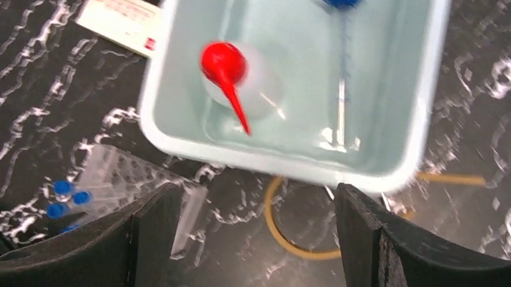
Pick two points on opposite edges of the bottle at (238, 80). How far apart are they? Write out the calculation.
Physical size: about 5.9 cm
Endpoints: (216, 101), (264, 58)
Size in pixels = sqrt((264 - 216)^2 + (101 - 58)^2) = 64 px
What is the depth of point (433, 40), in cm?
25.9
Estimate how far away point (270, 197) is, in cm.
40.5
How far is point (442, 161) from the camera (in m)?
0.388
